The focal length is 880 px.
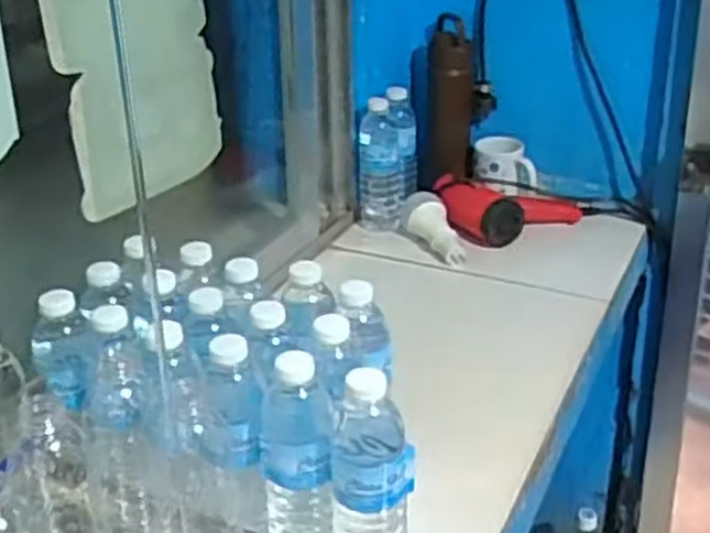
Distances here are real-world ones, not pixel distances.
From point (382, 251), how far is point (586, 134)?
15.94 inches

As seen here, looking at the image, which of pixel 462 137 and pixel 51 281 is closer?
pixel 51 281

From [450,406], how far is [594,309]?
0.24m

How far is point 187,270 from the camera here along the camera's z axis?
0.88 metres

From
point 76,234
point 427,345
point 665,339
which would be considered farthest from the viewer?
point 665,339

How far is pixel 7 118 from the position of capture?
0.77 m

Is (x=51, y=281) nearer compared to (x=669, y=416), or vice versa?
(x=51, y=281)

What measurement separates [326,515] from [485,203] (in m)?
0.68

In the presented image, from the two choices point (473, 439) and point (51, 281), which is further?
point (473, 439)

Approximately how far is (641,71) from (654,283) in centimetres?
33.2

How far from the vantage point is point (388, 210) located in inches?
53.68

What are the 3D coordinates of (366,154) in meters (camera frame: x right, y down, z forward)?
(0.016, -0.166, 1.300)

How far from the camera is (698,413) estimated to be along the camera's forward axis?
2134 millimetres

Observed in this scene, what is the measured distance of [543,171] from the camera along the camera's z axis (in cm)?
145.9

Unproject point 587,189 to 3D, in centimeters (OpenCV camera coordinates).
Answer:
(38.4, -12.7, 146.6)

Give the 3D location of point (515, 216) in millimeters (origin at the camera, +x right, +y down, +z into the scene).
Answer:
(236, -74, 1302)

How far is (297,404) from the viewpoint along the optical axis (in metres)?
0.71

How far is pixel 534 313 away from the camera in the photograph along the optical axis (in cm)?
122.0

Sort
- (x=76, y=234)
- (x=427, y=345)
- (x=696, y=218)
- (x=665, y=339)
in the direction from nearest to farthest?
(x=76, y=234), (x=427, y=345), (x=696, y=218), (x=665, y=339)

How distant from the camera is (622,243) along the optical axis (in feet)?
4.32

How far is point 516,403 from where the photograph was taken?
1.27 meters

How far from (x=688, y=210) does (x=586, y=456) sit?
51.7 centimetres

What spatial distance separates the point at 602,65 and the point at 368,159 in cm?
40.1
